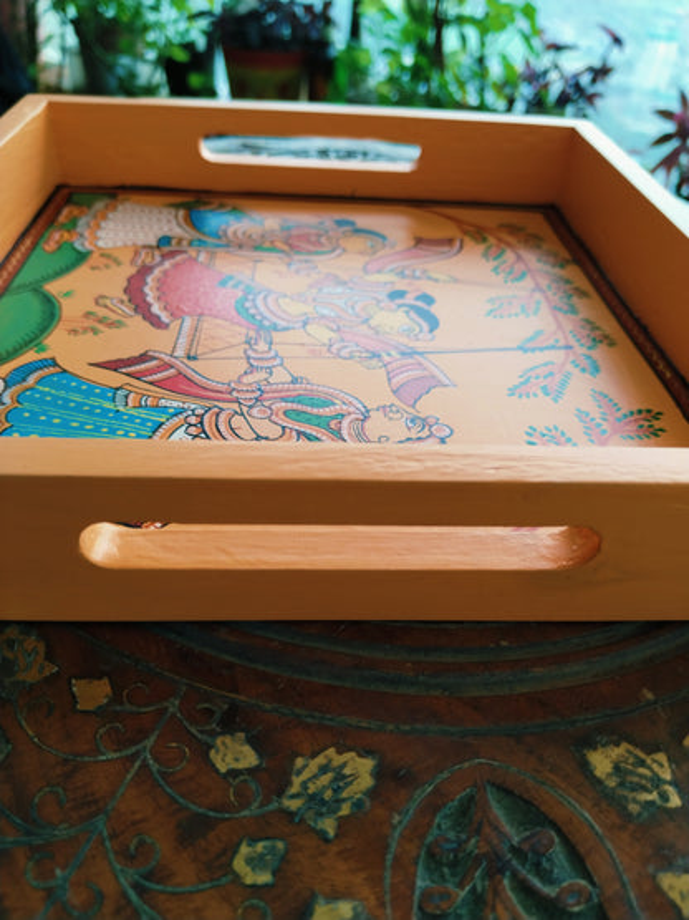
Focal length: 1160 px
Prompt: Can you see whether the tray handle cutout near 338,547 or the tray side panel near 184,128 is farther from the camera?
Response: The tray side panel

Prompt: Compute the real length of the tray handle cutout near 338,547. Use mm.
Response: 135 millimeters

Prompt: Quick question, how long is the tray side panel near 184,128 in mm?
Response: 212 millimeters

